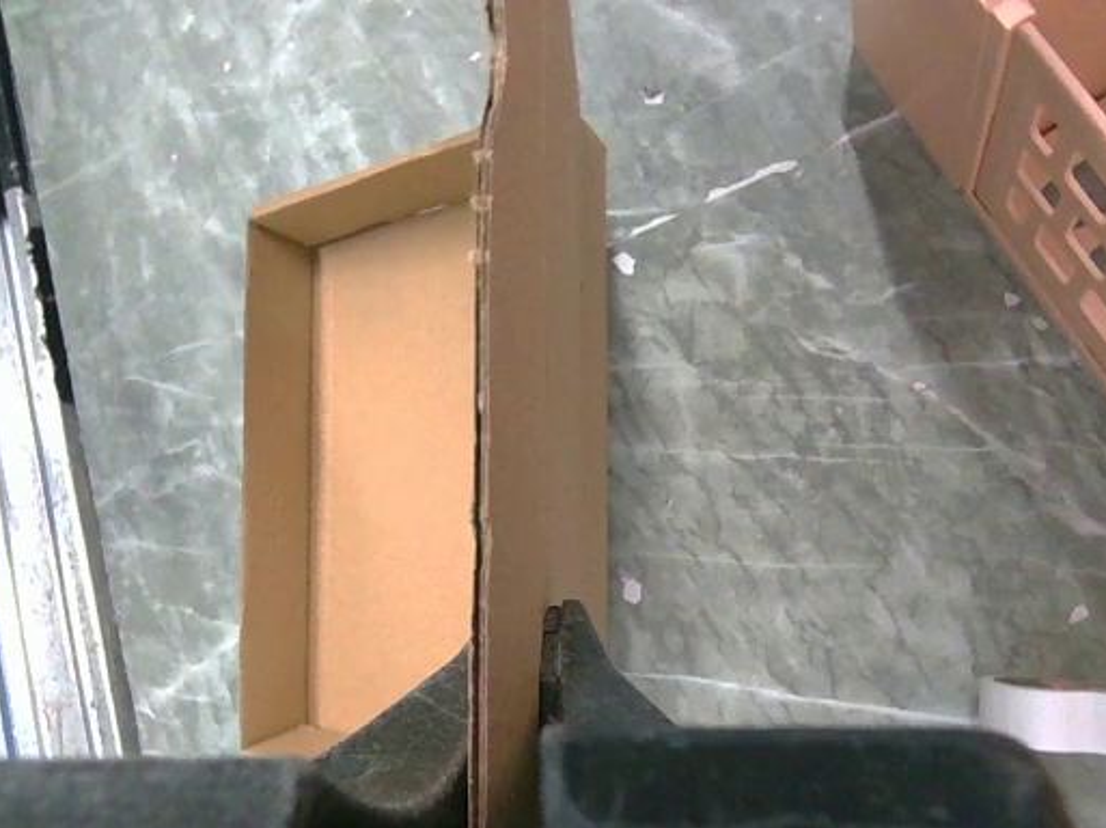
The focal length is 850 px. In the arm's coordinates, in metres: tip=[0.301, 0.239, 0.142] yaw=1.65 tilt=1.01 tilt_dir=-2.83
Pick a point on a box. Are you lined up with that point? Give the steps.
Box: at (425, 486)
Going straight down, the gripper lands at: (712, 597)
Error right in the image ≈ -0.099 m
Error up in the image ≈ 0.039 m
Image right, in the arm's axes = (cos(yaw), sin(yaw)) = (cos(1.65), sin(1.65)) = (-0.079, 0.997)
Image up, in the arm's axes = (-sin(yaw), cos(yaw)) = (-0.997, -0.079)
Move = error right × image right + error up × image up = -0.099 × (-0.079, 0.997) + 0.039 × (-0.997, -0.079) = (-0.031, -0.102) m
New position = tip + move = (0.301, 0.239) + (-0.031, -0.102) = (0.270, 0.137) m
Distance to move = √((-0.031)² + (-0.102)²) = 0.107 m
Lined up (within 0.02 m)? 0.107 ≥ 0.02, so no
